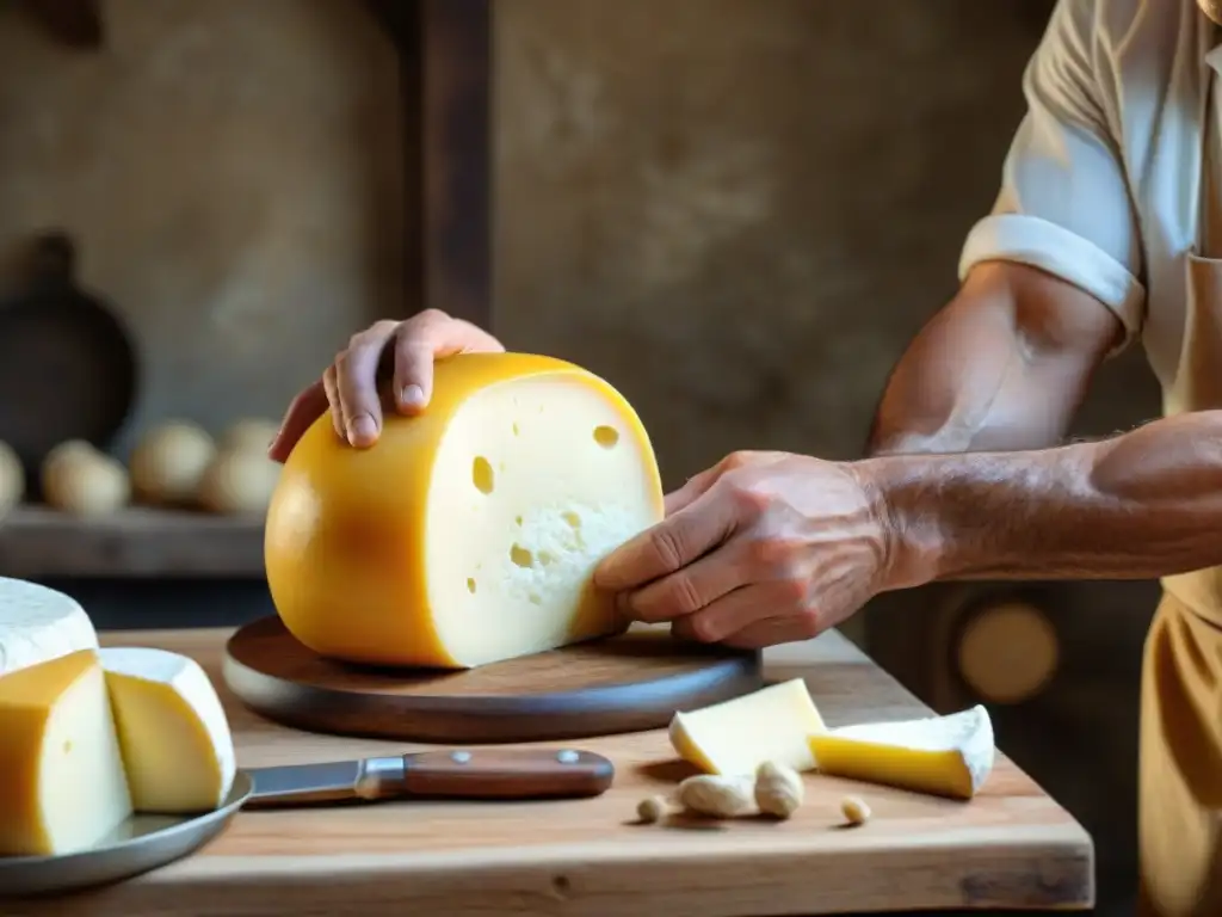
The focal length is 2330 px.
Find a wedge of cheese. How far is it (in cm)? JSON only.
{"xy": [463, 518], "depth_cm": 130.2}
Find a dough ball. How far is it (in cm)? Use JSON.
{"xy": [171, 462], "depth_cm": 203.9}
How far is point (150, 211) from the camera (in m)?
2.24
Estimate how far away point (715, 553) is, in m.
1.30
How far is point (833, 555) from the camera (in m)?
1.32
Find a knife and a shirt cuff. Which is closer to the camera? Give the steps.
Knife: at (438, 777), depth ~ 111.9 cm
Shirt cuff: at (1057, 262), depth ~ 152.4 cm
Comparison: 111.9 < 152.4
Answer: knife
